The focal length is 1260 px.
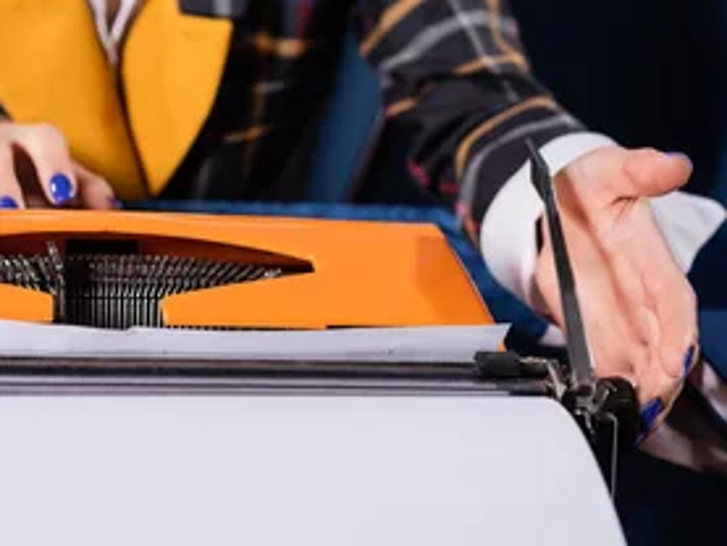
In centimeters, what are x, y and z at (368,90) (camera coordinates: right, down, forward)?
(1, -24, 164)

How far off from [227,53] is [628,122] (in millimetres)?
725

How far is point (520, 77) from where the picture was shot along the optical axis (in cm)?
114

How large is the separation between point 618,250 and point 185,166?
67 centimetres

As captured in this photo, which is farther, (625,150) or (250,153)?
(250,153)

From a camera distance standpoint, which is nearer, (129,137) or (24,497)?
(24,497)

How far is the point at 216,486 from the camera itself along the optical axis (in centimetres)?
47

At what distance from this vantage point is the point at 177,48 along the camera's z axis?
47.3 inches

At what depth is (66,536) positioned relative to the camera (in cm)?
45

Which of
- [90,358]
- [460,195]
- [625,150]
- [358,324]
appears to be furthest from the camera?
[460,195]

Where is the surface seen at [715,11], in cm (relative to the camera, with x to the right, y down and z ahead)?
(47, -35, 169)

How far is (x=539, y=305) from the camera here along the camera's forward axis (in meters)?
0.88

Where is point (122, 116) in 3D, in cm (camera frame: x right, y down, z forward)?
(-23, -15, 122)

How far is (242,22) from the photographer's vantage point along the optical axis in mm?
1257

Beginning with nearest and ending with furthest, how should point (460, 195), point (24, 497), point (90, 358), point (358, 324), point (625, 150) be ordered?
point (24, 497) → point (90, 358) → point (358, 324) → point (625, 150) → point (460, 195)

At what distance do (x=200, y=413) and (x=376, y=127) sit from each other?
1.13m

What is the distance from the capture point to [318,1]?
4.21ft

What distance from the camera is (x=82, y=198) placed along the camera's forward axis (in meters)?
0.82

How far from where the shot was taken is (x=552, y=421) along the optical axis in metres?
0.53

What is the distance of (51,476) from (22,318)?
18 cm

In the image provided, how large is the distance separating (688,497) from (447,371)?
0.22 metres

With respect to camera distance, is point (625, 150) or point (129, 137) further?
point (129, 137)

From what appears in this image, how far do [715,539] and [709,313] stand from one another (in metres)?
0.21
